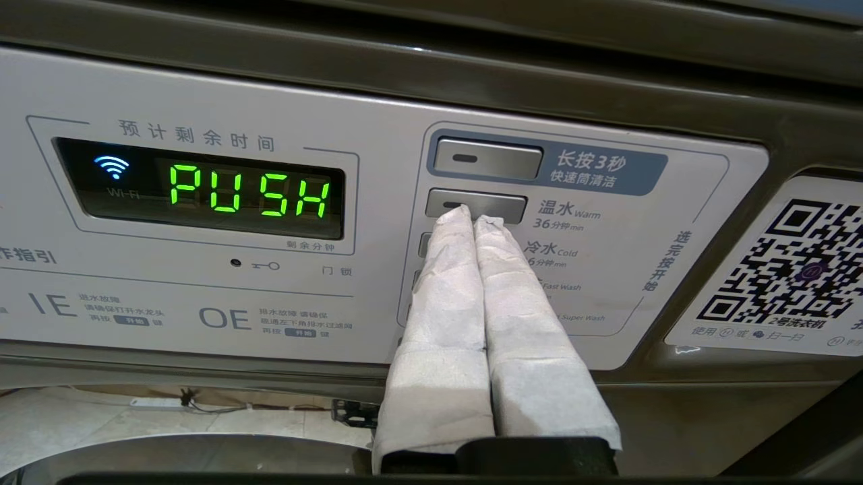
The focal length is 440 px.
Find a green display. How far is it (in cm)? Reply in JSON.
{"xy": [249, 190], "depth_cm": 11.7}
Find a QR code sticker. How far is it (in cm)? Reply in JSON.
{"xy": [795, 265], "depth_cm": 15.6}
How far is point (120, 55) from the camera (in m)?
0.10
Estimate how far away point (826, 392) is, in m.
0.23
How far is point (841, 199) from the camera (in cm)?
13.7
